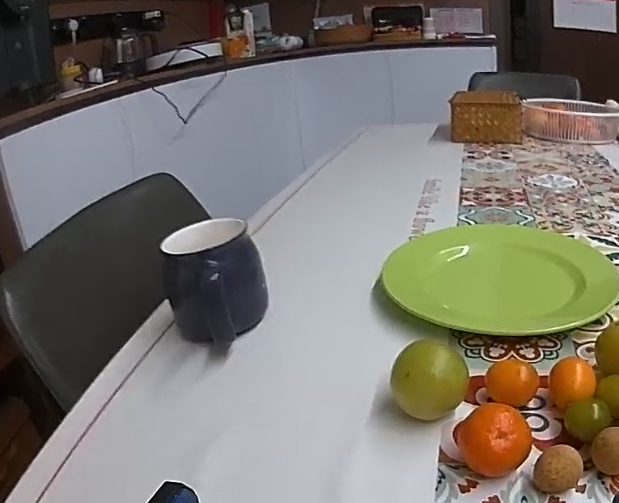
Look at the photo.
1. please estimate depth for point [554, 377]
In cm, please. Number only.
27.3
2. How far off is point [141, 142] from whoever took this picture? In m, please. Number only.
1.214
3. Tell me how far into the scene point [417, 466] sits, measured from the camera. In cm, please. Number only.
25.8
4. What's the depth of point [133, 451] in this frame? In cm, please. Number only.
31.1
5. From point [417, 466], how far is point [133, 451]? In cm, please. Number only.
19.3
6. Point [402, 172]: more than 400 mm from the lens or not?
Yep
